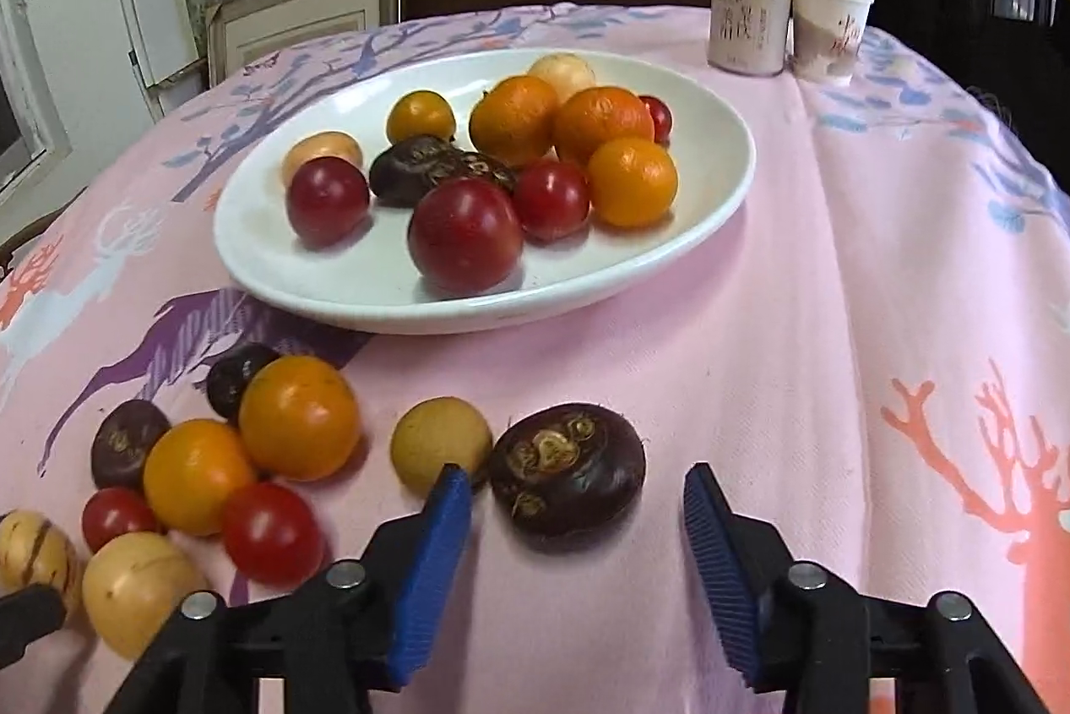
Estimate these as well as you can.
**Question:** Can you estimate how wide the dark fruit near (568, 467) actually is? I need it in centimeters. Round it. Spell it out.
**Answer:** Four centimetres

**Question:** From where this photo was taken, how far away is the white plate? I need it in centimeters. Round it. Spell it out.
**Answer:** Nineteen centimetres

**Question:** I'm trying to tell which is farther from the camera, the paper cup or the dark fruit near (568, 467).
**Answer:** The paper cup

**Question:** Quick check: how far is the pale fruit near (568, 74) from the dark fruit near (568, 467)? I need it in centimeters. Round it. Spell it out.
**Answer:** Twenty-four centimetres

